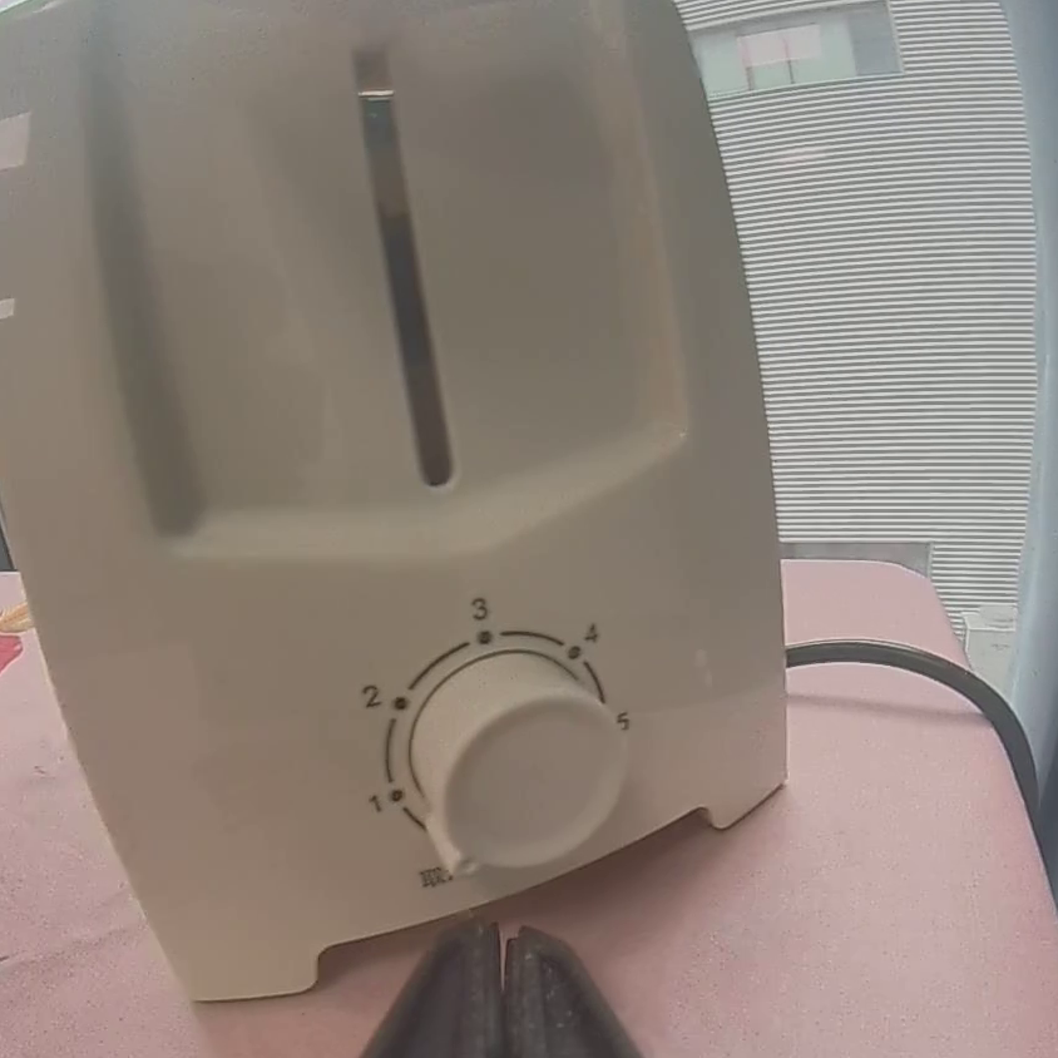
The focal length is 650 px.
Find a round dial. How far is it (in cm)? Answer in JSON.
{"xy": [509, 767], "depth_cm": 8.5}
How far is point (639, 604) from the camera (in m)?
0.101
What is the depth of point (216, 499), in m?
0.077
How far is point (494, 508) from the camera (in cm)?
9.1
